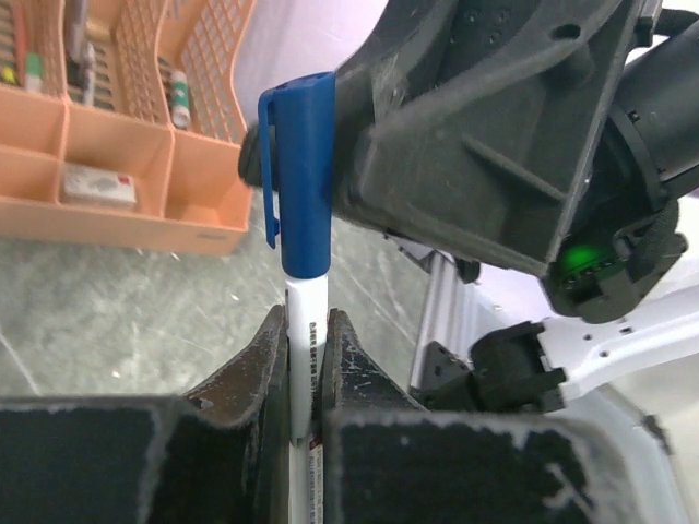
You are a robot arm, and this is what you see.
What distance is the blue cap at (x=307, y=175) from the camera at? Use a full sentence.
The blue cap at (x=307, y=175) is at a depth of 9cm.
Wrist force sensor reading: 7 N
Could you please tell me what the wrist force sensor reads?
7 N
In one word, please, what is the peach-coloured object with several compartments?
Organizer
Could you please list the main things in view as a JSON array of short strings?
["marker", "gripper fingers", "organizer", "small white box", "robot arm", "grey surface"]
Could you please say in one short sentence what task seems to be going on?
Two robot arms seem to be handling a capped marker, perhaps to uncap it or pass it over.
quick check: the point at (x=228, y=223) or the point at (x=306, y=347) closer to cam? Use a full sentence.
Between the point at (x=228, y=223) and the point at (x=306, y=347), the lens is nearest to the point at (x=306, y=347).
